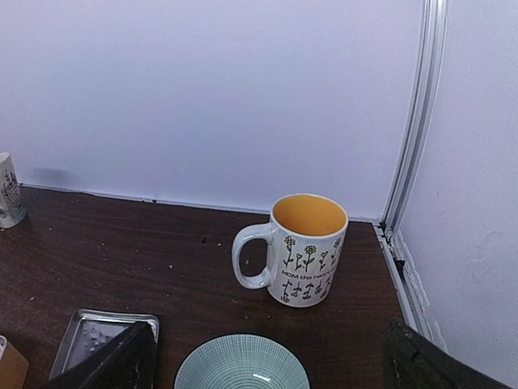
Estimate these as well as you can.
Operator: The gripper won't move. Which way, right or left in this image, does the flowered mug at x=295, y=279 have to travel to get in line with it?
Robot: Left.
Operator: i want the flowered mug at x=295, y=279 where the teal bowl at x=239, y=361 is. how far left/right, up/down and forward/back in camera terms?
Robot: Left by 5.8 centimeters, then down by 6.4 centimeters, then back by 6.6 centimeters.
